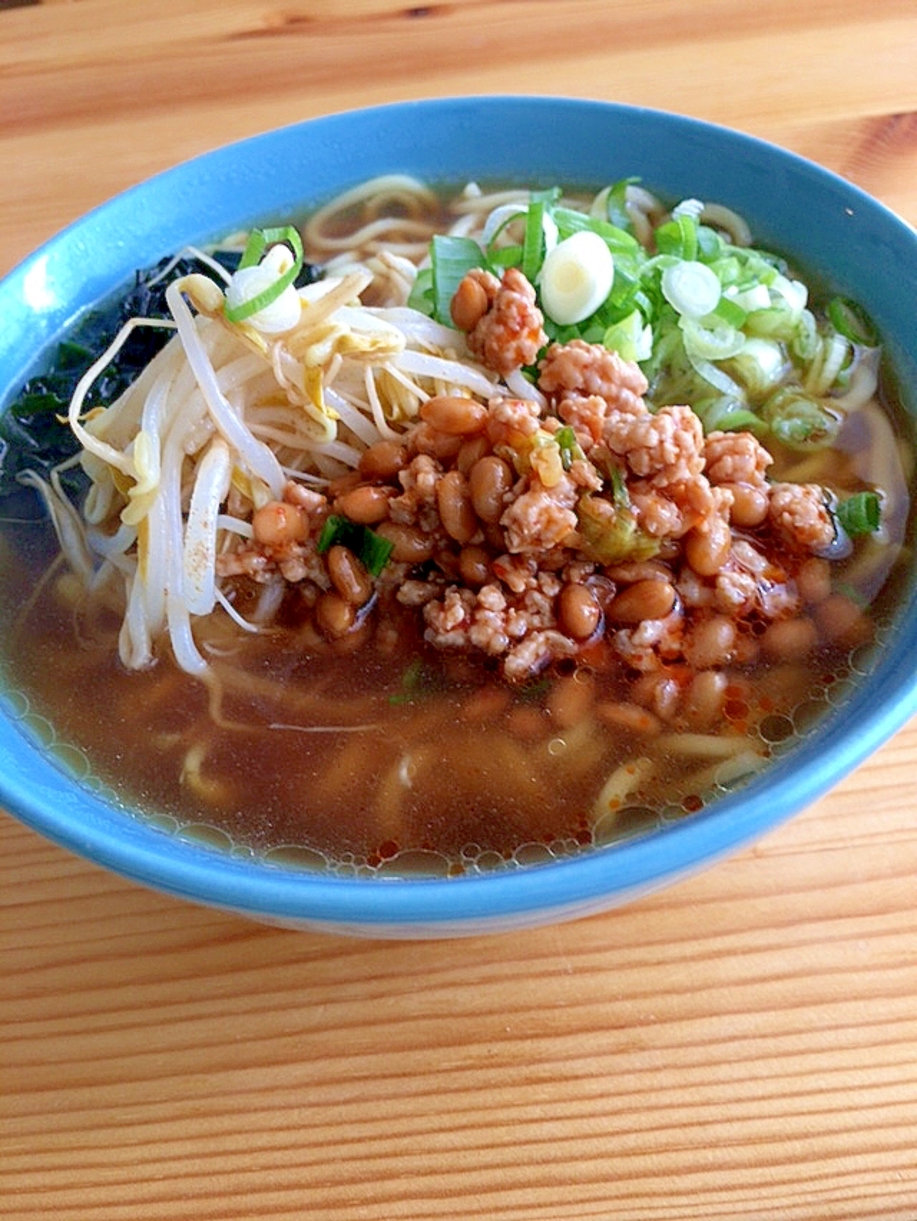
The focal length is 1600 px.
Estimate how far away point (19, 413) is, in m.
0.370
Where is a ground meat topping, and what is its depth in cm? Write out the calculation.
Pixel: (566, 522)
Endpoints: (270, 505), (824, 548)
Size in pixels = sqrt((824 - 270)^2 + (548 - 505)^2) = 556 px
Physical size: about 11.1 cm
Distance = focal length * physical size / size in pixels = 1600 * 11.1 / 556 = 31.9 cm
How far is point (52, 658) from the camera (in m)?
0.337
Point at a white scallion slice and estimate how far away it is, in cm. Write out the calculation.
Pixel: (576, 278)
Endpoints: (558, 323), (593, 232)
Size in pixels = sqrt((593 - 558)^2 + (323 - 232)^2) = 97 px
Physical size: about 2.1 cm
Distance = focal length * physical size / size in pixels = 1600 * 2.1 / 97 = 34.6 cm
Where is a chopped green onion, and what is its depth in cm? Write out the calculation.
Pixel: (254, 260)
Endpoints: (241, 321), (288, 225)
Size in pixels = sqrt((288 - 241)^2 + (321 - 225)^2) = 107 px
Physical size: about 2.2 cm
Distance = focal length * physical size / size in pixels = 1600 * 2.2 / 107 = 32.9 cm
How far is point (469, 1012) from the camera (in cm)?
28.9
